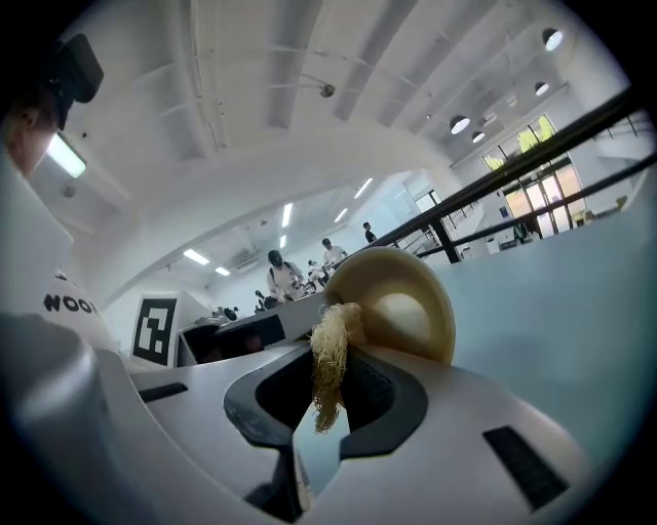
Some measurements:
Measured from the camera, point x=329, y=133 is 2.7 metres away.
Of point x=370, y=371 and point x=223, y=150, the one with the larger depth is point x=223, y=150.
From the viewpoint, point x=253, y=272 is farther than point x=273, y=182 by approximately 3.8 metres.
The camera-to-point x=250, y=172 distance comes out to 2.0 metres.
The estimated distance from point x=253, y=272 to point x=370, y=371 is 6.5 metres.
